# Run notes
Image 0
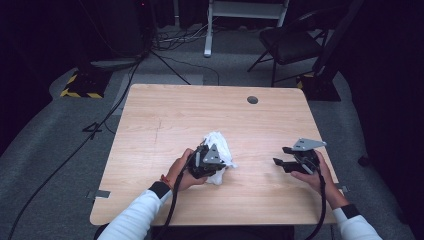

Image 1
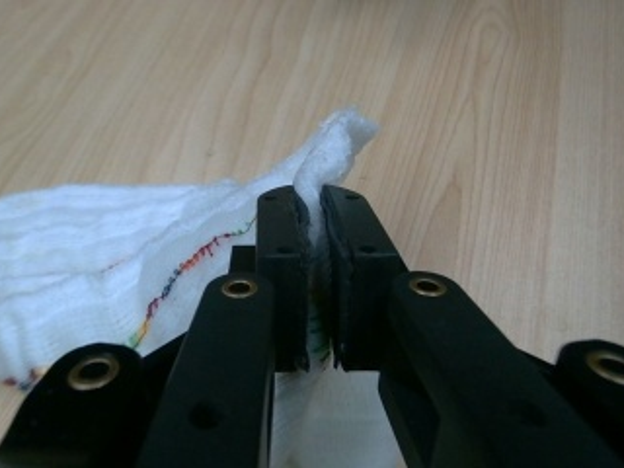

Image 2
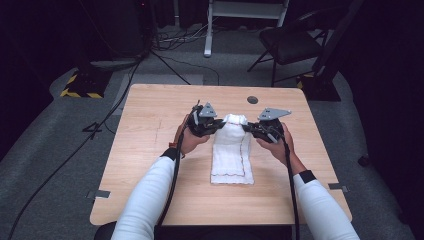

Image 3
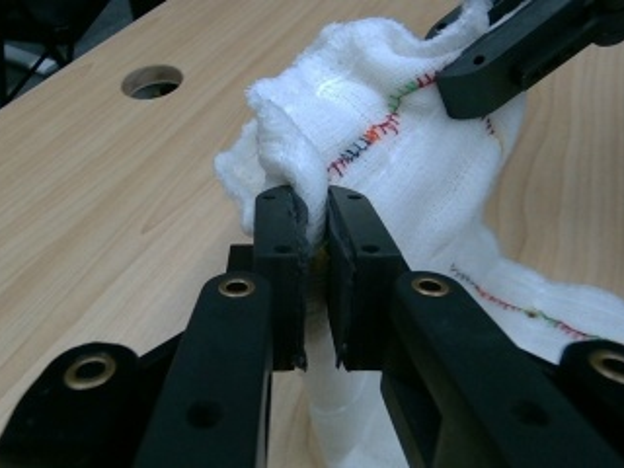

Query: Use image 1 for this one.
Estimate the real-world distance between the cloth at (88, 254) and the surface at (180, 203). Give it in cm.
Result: 4.3 cm
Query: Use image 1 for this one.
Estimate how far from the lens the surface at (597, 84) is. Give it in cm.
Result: 20.9 cm
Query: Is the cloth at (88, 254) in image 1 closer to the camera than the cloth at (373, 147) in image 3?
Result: no
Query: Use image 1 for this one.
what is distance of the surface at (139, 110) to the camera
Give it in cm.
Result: 21.9 cm
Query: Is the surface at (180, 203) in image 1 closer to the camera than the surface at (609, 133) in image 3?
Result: yes
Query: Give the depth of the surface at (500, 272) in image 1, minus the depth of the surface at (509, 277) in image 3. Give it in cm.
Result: -5.1 cm
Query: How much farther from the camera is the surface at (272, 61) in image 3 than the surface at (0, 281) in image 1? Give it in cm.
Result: 18.7 cm
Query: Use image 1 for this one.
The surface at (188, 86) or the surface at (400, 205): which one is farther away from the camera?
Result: the surface at (188, 86)
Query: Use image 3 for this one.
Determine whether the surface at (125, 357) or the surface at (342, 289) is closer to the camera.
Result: the surface at (125, 357)
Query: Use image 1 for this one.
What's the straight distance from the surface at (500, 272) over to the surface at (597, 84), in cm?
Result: 11.3 cm
